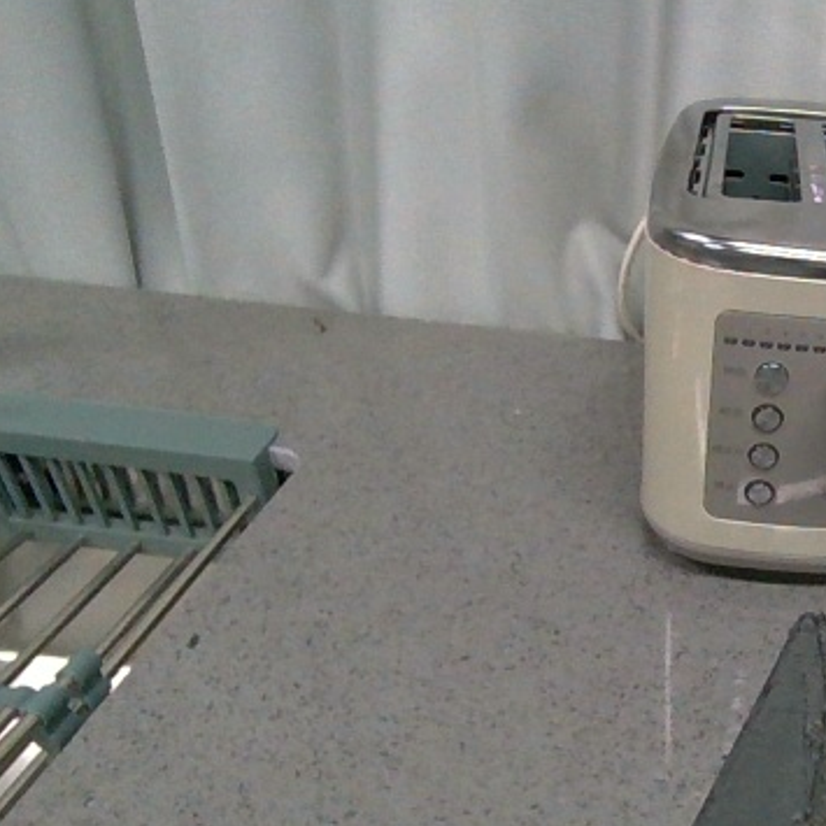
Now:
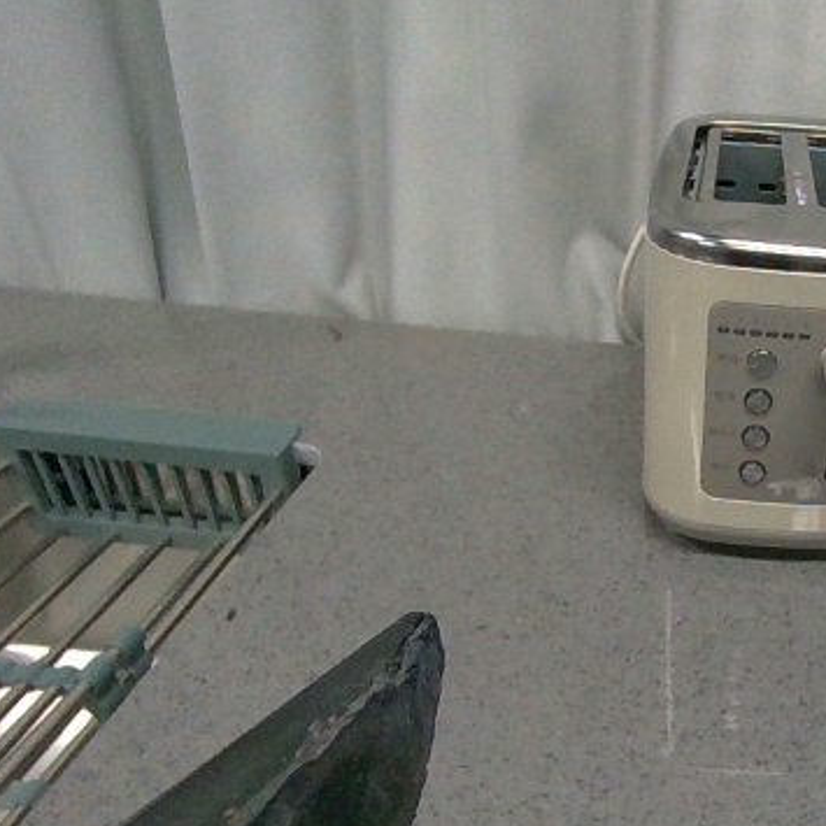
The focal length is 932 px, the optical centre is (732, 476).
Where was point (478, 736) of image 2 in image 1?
[457, 784]
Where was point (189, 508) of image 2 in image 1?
[161, 513]
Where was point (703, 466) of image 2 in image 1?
[707, 485]
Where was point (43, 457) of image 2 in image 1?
[4, 458]
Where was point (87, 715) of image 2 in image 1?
[36, 749]
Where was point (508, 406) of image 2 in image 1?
[500, 407]
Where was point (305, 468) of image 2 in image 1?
[283, 474]
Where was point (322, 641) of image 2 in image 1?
[291, 671]
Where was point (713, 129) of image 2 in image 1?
[721, 115]
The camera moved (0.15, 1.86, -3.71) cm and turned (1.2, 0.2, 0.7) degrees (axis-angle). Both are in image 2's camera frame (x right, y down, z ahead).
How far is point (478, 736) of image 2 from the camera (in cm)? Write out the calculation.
Same point in image 1: (457, 784)
Lens distortion: small
Corrected for the turn = (457, 784) rotated by (-1.2, -0.2, -0.7) degrees = (455, 810)
Shift in y = 810 - 736 = 74 px
Pixels from centre = 810 - 476 = 334 px
Depth = (focal length · move down - pixels from centre · move ahead) / shift = (932 · 1.86 - 334 · (-3.71)) / 74 = (1733.52 - (-1239.14)) / 74 = 2972.66 / 74 = 40.2 cm
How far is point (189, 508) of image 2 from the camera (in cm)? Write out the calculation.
Same point in image 1: (161, 513)
Lens distortion: small
Corrected for the turn = (161, 513) rotated by (-1.2, -0.2, -0.7) degrees = (156, 540)
Shift in x = 156 - 189 = -33 px
Pixels from centre = 156 - 732 = -576 px
Depth = (focal length · move right - pixels from centre · move ahead) / shift = (932 · 0.15 - (-576) · (-3.71)) / (-33) = (139.8 - 2136.96) / (-33) = -1997.16 / (-33) = 60.5 cm
